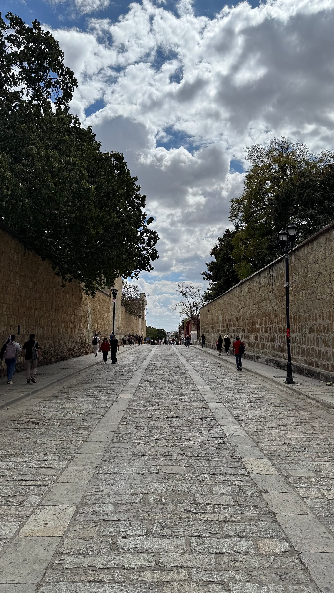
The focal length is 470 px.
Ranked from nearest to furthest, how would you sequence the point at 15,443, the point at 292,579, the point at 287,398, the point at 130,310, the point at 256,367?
1. the point at 292,579
2. the point at 15,443
3. the point at 287,398
4. the point at 256,367
5. the point at 130,310

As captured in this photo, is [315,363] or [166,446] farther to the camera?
[315,363]

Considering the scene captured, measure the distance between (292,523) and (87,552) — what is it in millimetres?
1679

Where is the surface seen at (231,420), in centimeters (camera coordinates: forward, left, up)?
(845, -115, -221)

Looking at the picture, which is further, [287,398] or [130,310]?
[130,310]

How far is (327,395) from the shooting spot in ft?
37.0

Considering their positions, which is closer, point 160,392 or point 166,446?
point 166,446

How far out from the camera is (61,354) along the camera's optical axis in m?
23.7

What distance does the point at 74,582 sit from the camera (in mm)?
2964

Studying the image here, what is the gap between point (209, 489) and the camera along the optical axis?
4704 millimetres

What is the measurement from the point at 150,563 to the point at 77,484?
1837 millimetres

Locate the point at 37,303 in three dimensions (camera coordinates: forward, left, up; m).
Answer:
(19.34, 5.30, -0.27)

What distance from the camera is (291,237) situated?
49.9 ft

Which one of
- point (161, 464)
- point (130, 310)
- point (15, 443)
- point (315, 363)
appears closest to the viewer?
point (161, 464)

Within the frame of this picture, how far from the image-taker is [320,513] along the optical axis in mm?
4143

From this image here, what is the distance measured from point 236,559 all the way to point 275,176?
42.2m

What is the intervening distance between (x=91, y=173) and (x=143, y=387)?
7.88 m

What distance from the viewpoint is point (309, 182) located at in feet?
110

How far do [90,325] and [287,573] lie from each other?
30.2 m

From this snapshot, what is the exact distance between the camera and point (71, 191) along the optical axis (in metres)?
13.3

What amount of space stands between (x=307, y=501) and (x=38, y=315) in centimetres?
1654

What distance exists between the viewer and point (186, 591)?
2872 millimetres

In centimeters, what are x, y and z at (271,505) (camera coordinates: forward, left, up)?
(431, -95, -190)
